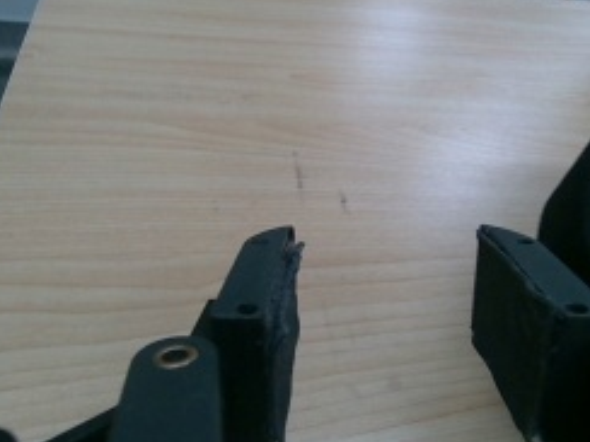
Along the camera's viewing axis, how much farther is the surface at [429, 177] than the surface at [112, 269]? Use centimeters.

Around 6.9 cm deeper.

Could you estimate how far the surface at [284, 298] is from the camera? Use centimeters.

Its depth is about 8.3 cm.

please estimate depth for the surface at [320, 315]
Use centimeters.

The depth is 21.3 cm.

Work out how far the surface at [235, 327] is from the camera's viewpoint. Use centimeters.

Around 7.2 cm.

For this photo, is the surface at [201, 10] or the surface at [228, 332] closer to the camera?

The surface at [228, 332], it seems.

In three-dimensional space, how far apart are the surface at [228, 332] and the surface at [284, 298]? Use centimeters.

About 1.3 cm apart.

